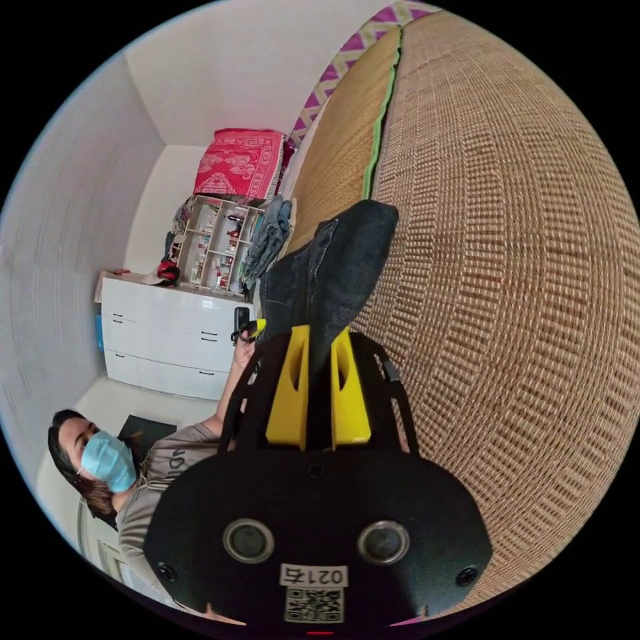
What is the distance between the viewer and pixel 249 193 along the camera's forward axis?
78.85 inches

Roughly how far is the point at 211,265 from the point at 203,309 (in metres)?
0.817

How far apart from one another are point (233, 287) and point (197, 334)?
906mm

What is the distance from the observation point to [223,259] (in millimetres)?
2553

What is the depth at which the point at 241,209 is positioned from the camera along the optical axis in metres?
2.296

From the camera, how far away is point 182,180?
195.2cm

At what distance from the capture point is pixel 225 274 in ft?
8.638

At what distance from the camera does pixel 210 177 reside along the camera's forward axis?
5.914ft

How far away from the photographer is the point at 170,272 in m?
2.065

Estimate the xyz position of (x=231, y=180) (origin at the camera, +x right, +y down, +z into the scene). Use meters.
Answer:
(-1.203, -1.914, 1.888)

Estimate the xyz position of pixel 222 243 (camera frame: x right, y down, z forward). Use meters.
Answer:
(-1.507, -1.223, 2.452)

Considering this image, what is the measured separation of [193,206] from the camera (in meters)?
2.034

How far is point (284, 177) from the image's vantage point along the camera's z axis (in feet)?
6.750

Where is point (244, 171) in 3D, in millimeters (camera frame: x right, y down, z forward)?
(-1031, -2029, 1866)
